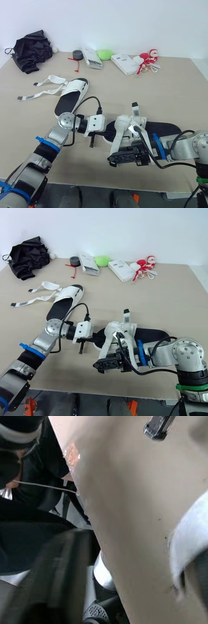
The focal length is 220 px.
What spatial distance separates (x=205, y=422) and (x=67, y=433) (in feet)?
0.722

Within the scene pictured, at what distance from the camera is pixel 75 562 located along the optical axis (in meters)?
0.074

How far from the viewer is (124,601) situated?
0.188 meters

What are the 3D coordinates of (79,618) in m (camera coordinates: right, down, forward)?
(-0.008, 0.031, 0.070)

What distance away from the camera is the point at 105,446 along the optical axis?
0.244m

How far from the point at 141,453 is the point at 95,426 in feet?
0.325

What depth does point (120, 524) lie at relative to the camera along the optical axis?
207mm

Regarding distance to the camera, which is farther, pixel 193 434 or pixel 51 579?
pixel 193 434

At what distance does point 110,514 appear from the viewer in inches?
8.64

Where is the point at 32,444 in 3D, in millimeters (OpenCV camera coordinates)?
(-75, -79, 233)

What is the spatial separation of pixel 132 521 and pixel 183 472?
0.061 metres

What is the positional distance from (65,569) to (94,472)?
0.197 m

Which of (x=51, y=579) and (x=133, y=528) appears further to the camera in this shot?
(x=133, y=528)

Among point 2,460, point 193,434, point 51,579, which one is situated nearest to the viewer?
point 51,579

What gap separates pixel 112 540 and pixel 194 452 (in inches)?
4.17

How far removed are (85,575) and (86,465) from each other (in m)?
0.211

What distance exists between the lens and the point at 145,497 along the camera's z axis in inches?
7.37

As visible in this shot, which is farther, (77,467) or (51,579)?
(77,467)

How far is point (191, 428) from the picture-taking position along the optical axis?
15.9cm

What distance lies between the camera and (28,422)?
8.02 inches

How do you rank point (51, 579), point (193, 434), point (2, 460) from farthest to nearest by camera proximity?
point (2, 460)
point (193, 434)
point (51, 579)

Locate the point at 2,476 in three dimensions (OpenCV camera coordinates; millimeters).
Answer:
(-111, -48, 243)

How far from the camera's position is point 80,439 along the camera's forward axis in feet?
0.956
